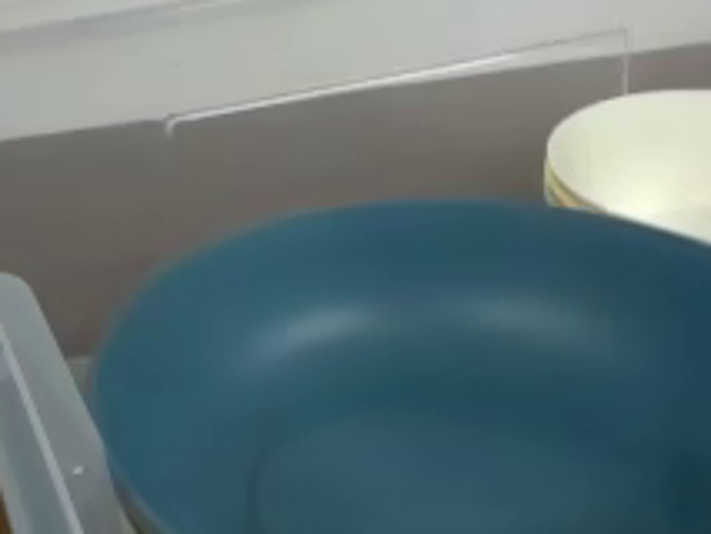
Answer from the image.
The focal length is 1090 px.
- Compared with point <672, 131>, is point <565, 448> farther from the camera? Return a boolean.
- false
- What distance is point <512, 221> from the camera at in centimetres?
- 38.3 centimeters
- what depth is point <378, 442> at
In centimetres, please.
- 34.3 centimeters
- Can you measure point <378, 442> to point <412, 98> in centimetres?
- 14.1 centimeters
